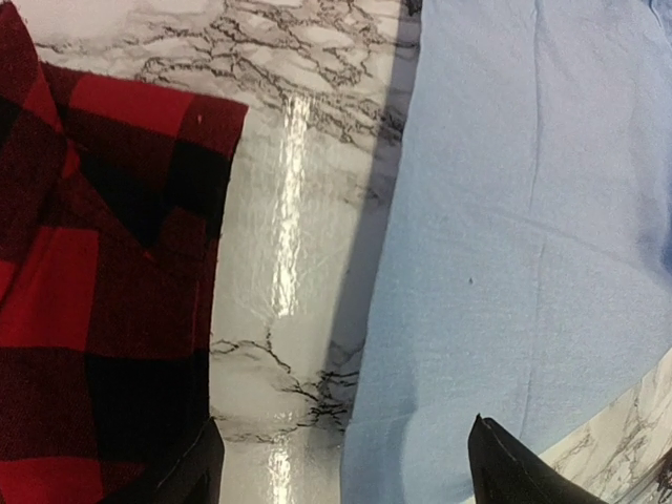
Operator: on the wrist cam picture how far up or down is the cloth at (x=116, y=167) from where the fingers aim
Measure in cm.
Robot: 7.5cm up
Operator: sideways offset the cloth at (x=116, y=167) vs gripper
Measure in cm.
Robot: 6.9cm left
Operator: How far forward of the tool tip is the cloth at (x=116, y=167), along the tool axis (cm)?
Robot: ~3.0cm
